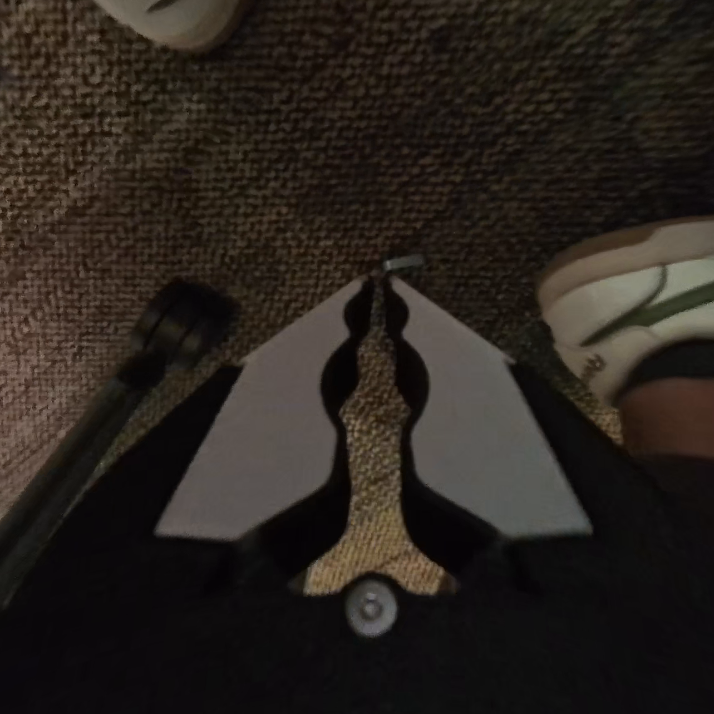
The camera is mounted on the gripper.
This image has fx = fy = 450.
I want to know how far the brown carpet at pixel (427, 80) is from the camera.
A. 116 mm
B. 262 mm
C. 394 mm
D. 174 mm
B. 262 mm
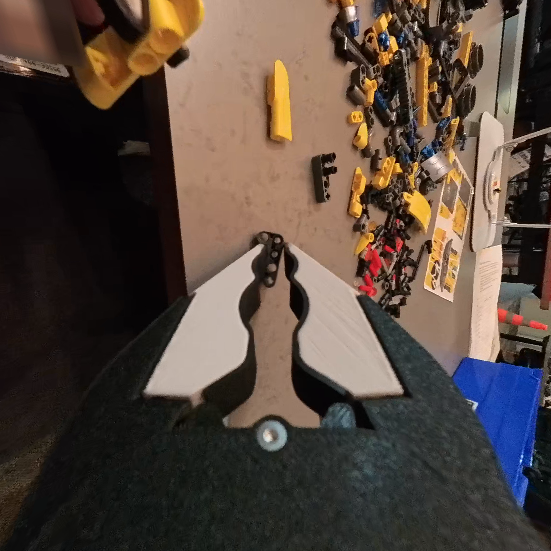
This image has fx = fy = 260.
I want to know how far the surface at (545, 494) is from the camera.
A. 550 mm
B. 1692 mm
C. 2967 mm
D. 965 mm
B. 1692 mm
